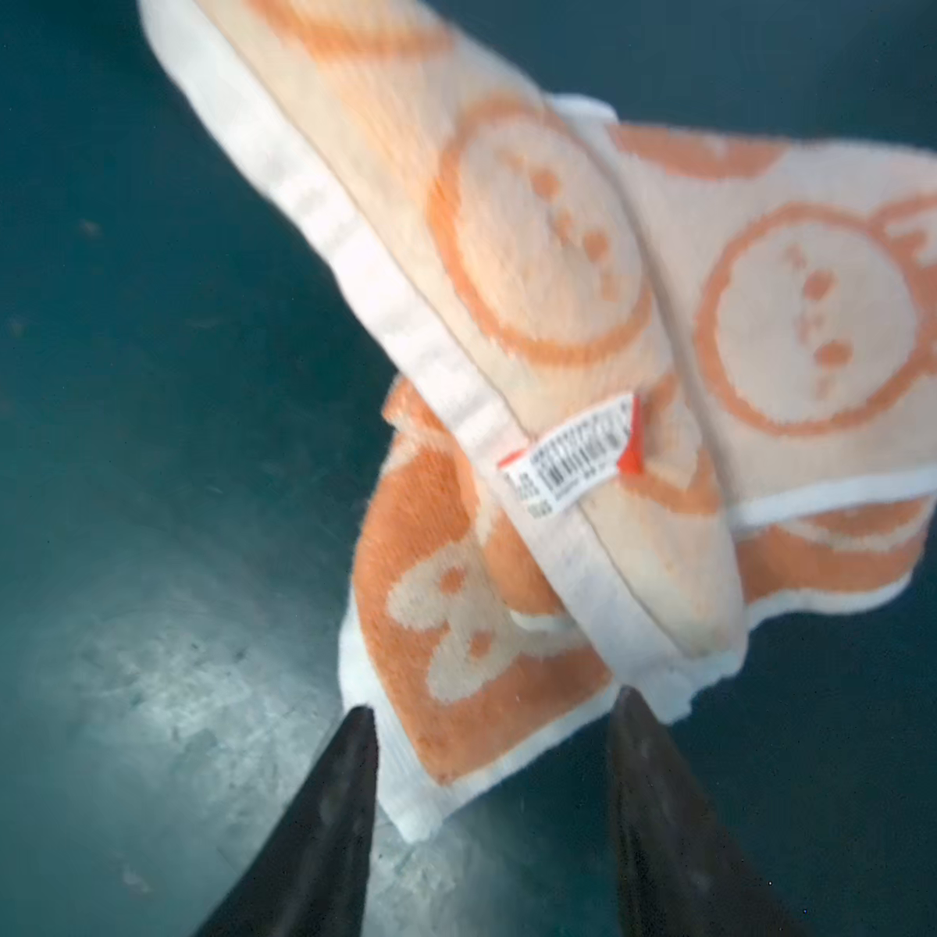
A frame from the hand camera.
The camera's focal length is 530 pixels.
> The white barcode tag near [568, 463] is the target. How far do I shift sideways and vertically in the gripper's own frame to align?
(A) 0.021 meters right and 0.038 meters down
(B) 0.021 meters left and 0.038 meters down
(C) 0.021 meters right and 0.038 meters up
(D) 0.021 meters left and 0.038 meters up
(C) 0.021 meters right and 0.038 meters up
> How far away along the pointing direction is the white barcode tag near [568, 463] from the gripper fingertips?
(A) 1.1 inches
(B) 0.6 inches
(A) 1.1 inches
